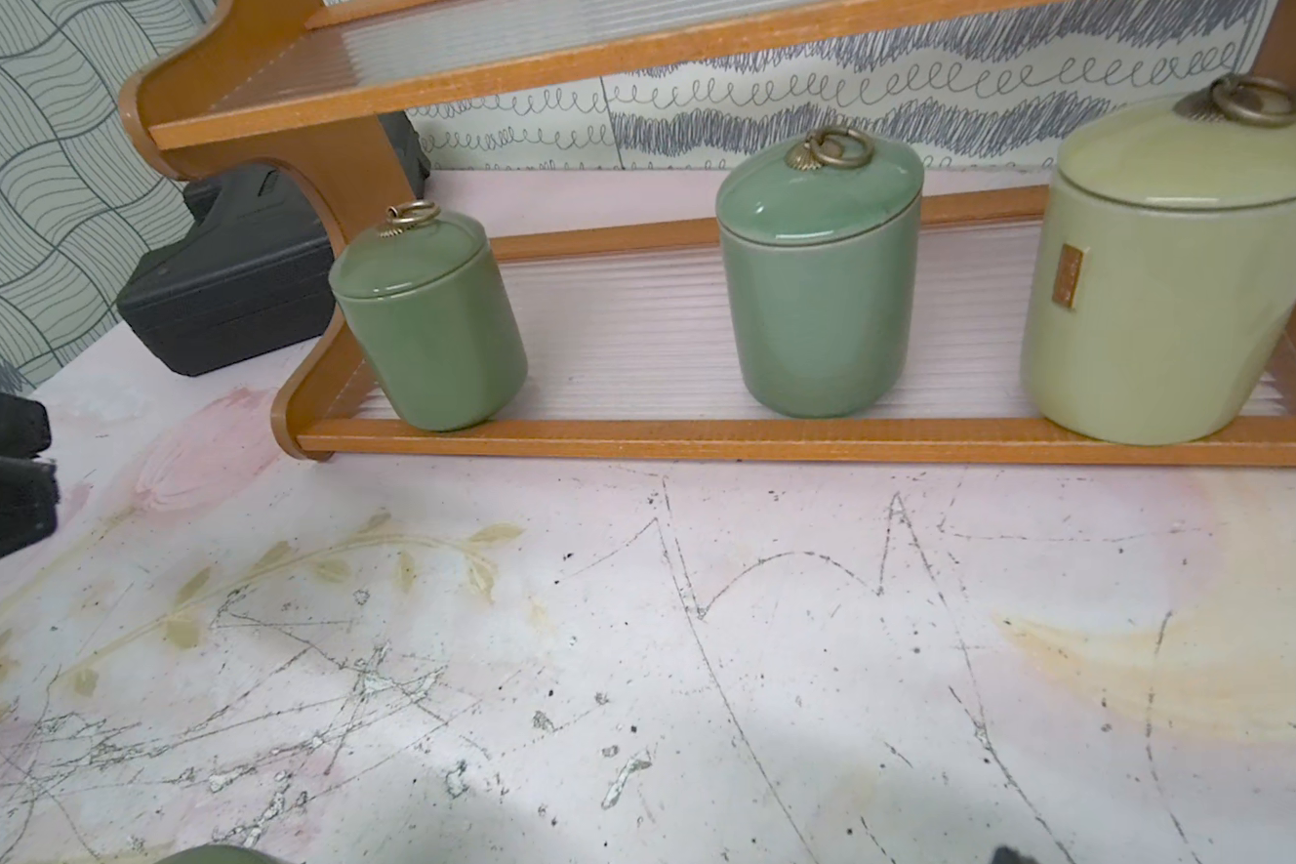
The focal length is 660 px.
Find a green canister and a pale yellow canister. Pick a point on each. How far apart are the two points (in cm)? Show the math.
Green canister: at (821, 205), depth ~ 23.8 cm
Pale yellow canister: at (1197, 188), depth ~ 19.1 cm
Difference in the image plane ~ 10.0 cm
Depth difference = 23.8 - 19.1 = 4.7 cm
Distance = sqrt(difference in the image plane**2 + depth difference**2) = sqrt(10.0**2 + 4.7**2) = 11.0 cm
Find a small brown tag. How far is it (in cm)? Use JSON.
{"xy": [1068, 254], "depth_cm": 22.3}
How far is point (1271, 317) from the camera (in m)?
0.211
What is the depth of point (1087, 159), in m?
0.214
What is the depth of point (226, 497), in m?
0.387
